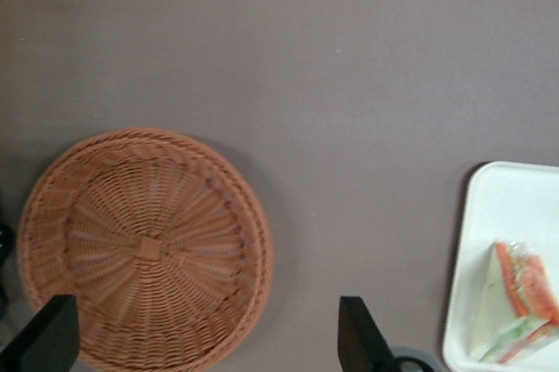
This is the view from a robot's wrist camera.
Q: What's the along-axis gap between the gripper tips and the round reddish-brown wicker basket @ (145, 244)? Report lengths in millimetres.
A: Approx. 358 millimetres.
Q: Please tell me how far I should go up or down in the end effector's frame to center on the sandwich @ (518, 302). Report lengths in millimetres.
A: Shift 143 millimetres down.
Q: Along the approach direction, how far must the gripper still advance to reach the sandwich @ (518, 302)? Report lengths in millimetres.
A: 269 millimetres or so.
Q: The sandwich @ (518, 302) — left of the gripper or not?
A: No.
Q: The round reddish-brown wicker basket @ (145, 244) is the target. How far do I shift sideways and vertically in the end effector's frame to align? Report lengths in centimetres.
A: You'd move 10.6 centimetres left and 11.2 centimetres down.
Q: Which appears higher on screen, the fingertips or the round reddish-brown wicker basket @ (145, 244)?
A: The round reddish-brown wicker basket @ (145, 244) is higher in the 2D image.
